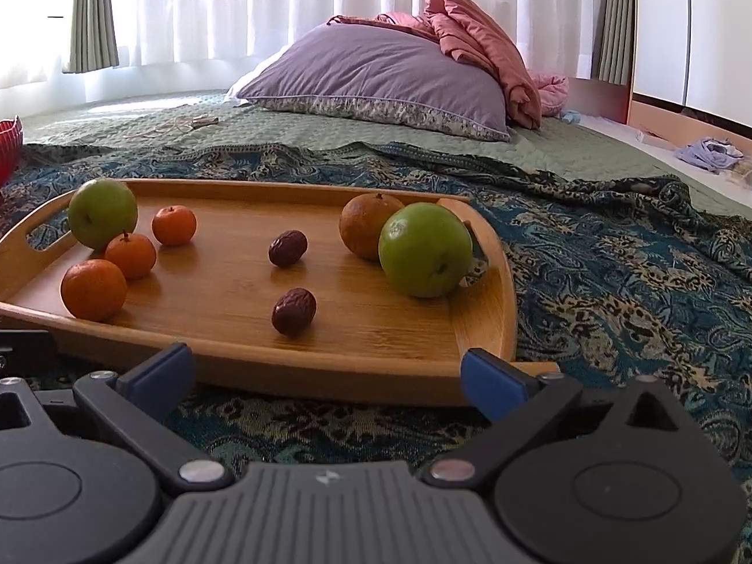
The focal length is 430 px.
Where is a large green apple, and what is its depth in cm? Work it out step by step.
Location: (425, 244)
Edges: (425, 202), (425, 297)
Size in pixels = 297 - 202 = 95 px
Real size ≈ 5.7 cm
Depth = focal length · real size / size in pixels = 430 · 5.7 / 95 = 25.8 cm
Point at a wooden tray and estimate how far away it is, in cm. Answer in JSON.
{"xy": [374, 343], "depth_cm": 22.5}
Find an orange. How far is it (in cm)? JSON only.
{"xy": [92, 289], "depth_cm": 21.3}
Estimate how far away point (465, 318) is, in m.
0.235
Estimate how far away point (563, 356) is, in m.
0.210
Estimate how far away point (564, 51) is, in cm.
143.3
